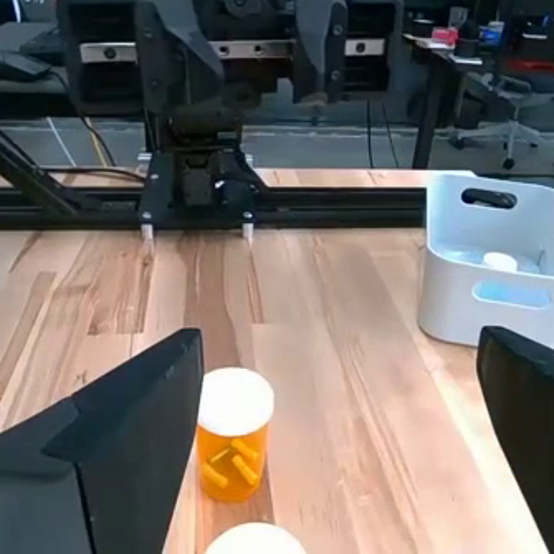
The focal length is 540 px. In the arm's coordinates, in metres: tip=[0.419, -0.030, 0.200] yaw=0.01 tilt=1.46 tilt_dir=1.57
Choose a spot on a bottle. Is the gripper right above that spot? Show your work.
Bottle: pixel (234, 430)
Where the gripper would land: below the image
Error right in the image ≈ -0.034 m
Error up in the image ≈ 0.118 m
Image right, in the arm's axes = (cos(yaw), sin(yaw)) = (cos(0.01), sin(0.01)) = (1.000, 0.010)
Image up, in the arm's axes = (-sin(yaw), cos(yaw)) = (-0.010, 1.000)
Move = error right × image right + error up × image up = -0.034 × (1.000, 0.010) + 0.118 × (-0.010, 1.000) = (-0.035, 0.118) m
New position = tip + move = (0.419, -0.030) + (-0.035, 0.118) = (0.384, 0.088) m
Distance to move = √((-0.035)² + 0.118²) = 0.123 m
Lined up (within 0.02 m)? 0.123 ≥ 0.02, so no
